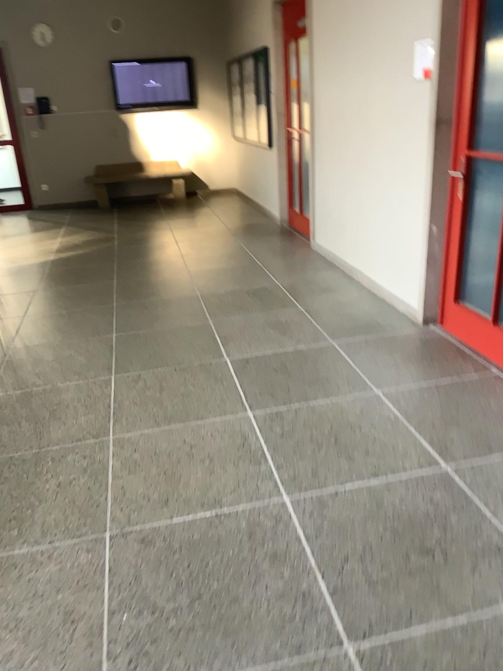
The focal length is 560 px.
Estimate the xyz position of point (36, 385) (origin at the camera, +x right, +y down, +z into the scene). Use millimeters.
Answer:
(-1268, 304, 3289)

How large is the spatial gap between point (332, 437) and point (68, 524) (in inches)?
47.3

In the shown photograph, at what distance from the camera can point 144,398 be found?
120 inches

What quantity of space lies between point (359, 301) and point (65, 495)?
2.67m

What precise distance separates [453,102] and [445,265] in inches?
37.2

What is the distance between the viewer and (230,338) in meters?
3.76

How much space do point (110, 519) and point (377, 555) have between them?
102cm

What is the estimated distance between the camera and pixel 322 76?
4988 millimetres

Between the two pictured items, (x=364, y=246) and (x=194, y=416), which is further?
(x=364, y=246)

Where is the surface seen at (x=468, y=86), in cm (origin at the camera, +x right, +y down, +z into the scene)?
(123, -140, 318)

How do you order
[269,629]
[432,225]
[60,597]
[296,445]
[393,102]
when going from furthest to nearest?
[393,102]
[432,225]
[296,445]
[60,597]
[269,629]

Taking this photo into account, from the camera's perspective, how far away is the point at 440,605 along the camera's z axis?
173 centimetres

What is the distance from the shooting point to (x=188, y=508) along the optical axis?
2.21 metres

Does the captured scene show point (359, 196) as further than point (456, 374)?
Yes

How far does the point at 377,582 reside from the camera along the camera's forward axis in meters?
1.82

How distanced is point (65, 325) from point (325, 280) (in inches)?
84.6

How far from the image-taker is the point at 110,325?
13.5 ft

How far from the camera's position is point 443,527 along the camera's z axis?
2035 millimetres

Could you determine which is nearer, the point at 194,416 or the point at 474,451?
the point at 474,451

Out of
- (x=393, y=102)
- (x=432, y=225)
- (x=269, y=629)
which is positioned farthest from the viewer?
(x=393, y=102)

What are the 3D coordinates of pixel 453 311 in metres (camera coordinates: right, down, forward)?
(1.24, -0.13, 3.45)

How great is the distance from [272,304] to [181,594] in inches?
108

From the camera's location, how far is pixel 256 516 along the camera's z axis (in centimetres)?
215
